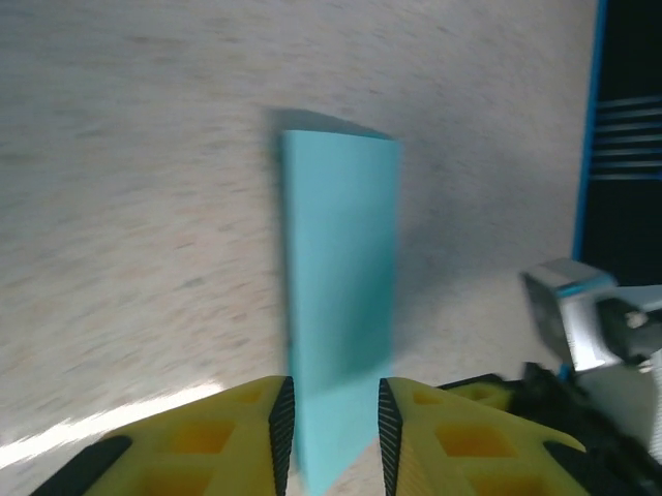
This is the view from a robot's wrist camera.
At what distance from the camera does point (256, 312) appear?
[A] 12 centimetres
[B] 19 centimetres
-> B
I need to know which is nearer the camera, point (578, 107) or point (297, 70).
[A] point (297, 70)
[B] point (578, 107)
-> A
Which is farther away in this picture, point (605, 223) or point (565, 429)?
[A] point (565, 429)
[B] point (605, 223)
-> B
Would you say point (284, 85) or point (648, 328) is farther from the camera?
[A] point (284, 85)
[B] point (648, 328)
-> A
Can you measure point (256, 312) to point (578, 107)?
[A] 14 centimetres
[B] 55 centimetres
[C] 28 centimetres
-> B
